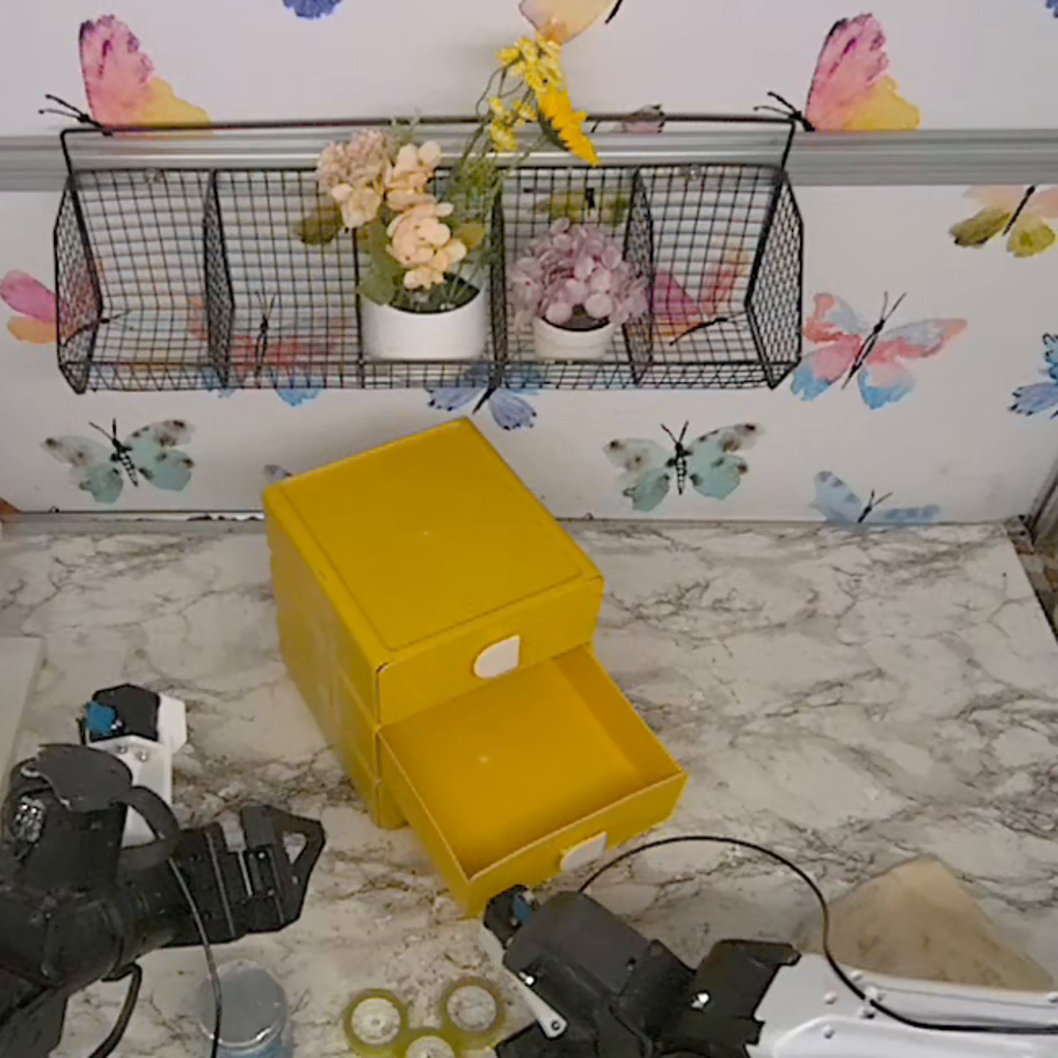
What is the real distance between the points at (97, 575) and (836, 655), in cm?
70.6
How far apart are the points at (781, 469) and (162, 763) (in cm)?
79.1
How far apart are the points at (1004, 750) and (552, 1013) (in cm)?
53.9
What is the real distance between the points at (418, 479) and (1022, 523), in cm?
70.0
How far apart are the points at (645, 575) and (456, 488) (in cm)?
33.4
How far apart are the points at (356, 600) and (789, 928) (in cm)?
42.8
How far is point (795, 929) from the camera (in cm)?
95.9
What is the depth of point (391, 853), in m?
1.003
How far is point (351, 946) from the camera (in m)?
0.953
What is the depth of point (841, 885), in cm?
98.7
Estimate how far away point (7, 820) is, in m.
0.553
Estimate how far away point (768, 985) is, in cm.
61.5
